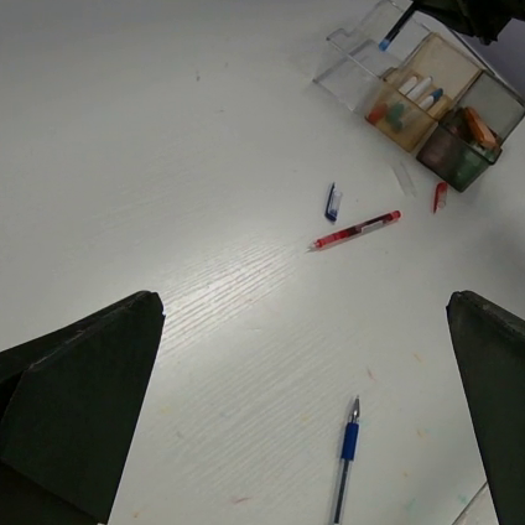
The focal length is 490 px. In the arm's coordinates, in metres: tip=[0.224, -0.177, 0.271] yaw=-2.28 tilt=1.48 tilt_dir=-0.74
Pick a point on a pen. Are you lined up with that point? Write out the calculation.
Pen: pixel (351, 432)
Where the gripper would land if lowered straight down: (202, 453)
Offset right in the picture ≈ 0.117 m
Offset up in the picture ≈ 0.022 m
Picture right, in the arm's axes = (cos(yaw), sin(yaw)) = (cos(-2.28), sin(-2.28)) = (-0.651, -0.759)
Picture up, in the arm's axes = (-sin(yaw), cos(yaw)) = (0.759, -0.651)
Move = offset right * picture right + offset up * picture up = 0.117 * (-0.651, -0.759) + 0.022 * (0.759, -0.651) = (-0.059, -0.103) m
Goal = tip + move = (0.224, -0.177) + (-0.059, -0.103) = (0.165, -0.280) m
Distance to move = sqrt((-0.059)^2 + (-0.103)^2) = 0.119 m
Lined up (within 0.02 m)? 0.119 >= 0.02, so no
